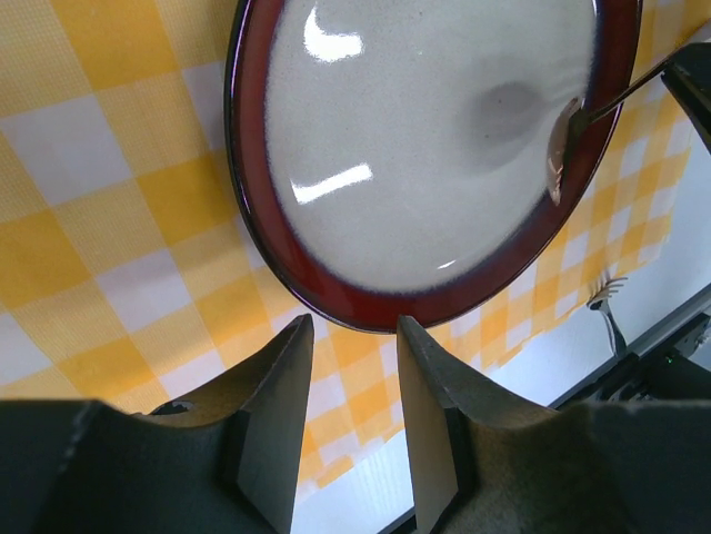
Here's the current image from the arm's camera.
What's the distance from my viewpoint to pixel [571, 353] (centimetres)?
about 39.5 centimetres
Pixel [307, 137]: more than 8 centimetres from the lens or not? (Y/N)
Y
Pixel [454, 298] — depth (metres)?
about 0.231 metres
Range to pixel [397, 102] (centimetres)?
about 16.8 centimetres
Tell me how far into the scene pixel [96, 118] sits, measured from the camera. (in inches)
about 4.9 inches
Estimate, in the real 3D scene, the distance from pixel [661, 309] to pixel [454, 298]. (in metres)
about 0.366 metres
